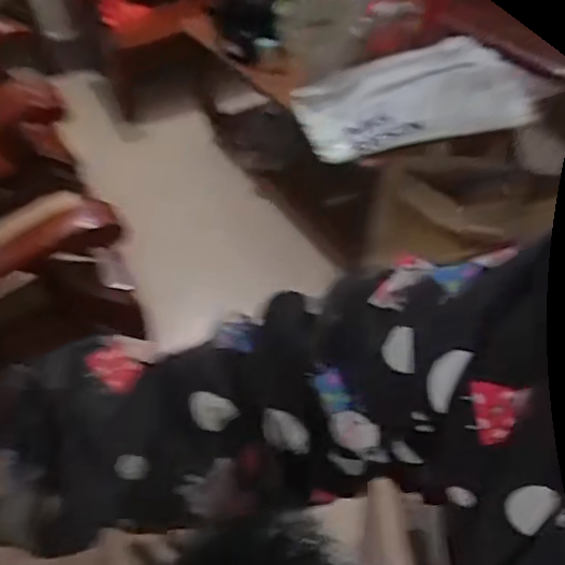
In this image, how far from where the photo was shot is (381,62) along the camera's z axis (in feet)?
5.223

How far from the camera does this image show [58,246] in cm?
121.3

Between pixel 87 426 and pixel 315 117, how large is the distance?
1330 millimetres

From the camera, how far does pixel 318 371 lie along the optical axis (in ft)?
1.142

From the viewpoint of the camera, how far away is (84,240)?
1217mm

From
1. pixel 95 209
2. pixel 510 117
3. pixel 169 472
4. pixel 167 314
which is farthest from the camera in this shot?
pixel 167 314

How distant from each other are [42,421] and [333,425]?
0.163 meters

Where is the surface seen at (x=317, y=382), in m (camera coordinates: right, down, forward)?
(0.020, 0.058, 0.348)

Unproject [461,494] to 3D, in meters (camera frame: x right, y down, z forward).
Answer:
(0.096, 0.114, 0.322)

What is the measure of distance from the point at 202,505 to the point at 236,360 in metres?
0.086

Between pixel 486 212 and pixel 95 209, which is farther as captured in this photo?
pixel 486 212

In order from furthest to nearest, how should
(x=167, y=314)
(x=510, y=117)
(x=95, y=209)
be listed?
(x=167, y=314), (x=510, y=117), (x=95, y=209)

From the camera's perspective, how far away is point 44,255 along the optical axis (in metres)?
1.224

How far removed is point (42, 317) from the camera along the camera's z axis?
135.2cm

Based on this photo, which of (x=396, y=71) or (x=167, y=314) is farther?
(x=167, y=314)

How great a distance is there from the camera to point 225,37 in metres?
1.828

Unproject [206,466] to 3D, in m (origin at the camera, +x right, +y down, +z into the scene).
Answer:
(-0.043, 0.104, 0.338)

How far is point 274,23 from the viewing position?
188.9 centimetres

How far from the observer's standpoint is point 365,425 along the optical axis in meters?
0.350

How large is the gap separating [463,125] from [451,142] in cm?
5.3

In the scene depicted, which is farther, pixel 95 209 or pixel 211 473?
pixel 95 209

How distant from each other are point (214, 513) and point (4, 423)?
0.421 feet

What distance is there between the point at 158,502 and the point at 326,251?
6.649 ft
